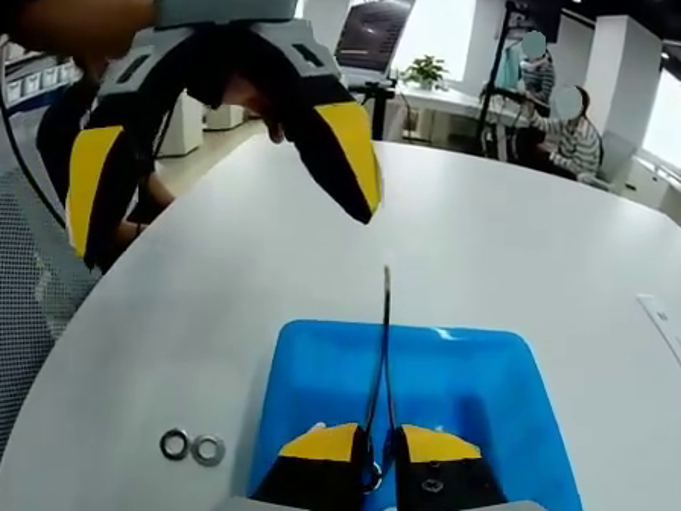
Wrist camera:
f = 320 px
Please estimate how far point (423,349) lies from point (459,120). Report lengths in inches. Number only.
Answer: 107.3
Is it point (648,168) or point (423,349) that's farther from the camera?
Answer: point (648,168)
In this image, which is closer: point (301,355) or point (459,120)?
Answer: point (301,355)
depth from camera for point (415,384)
Report lengths in inches. Number only.
Answer: 6.4
Which is nearer to us in this shot, point (595,508) or point (202,139)?
Answer: point (595,508)
How far are point (648,168) and point (301,355) from each other? Report lengths in inches. Number only.
Answer: 137.4
